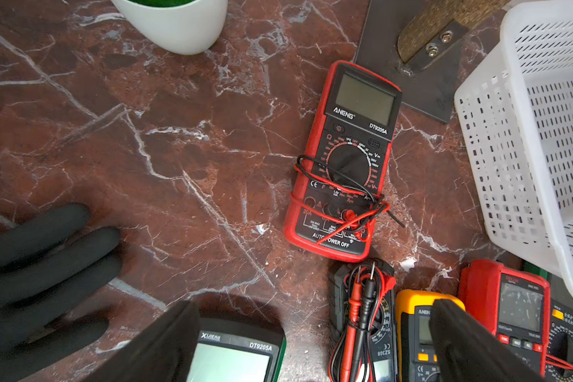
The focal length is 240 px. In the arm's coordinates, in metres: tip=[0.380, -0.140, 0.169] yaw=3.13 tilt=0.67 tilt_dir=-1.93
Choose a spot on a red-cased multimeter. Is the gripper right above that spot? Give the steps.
Red-cased multimeter: at (343, 162)
Going straight down, the gripper lands at: (273, 252)
Gap right in the image ≈ 0.064 m
Gap up in the image ≈ 0.084 m
Image right, in the arm's axes = (cos(yaw), sin(yaw)) = (cos(3.13), sin(3.13)) = (-1.000, 0.012)
Image up, in the arm's axes = (-sin(yaw), cos(yaw)) = (-0.012, -1.000)
Move = gap right · image right + gap up · image up = 0.064 · (-1.000, 0.012) + 0.084 · (-0.012, -1.000) = (-0.065, -0.083) m
New position = tip + move = (0.380, -0.140) + (-0.065, -0.083) = (0.315, -0.223) m
Length of the move = √((-0.065)² + (-0.083)²) = 0.105 m
Lined up (within 0.02 m)? 0.105 ≥ 0.02, so no
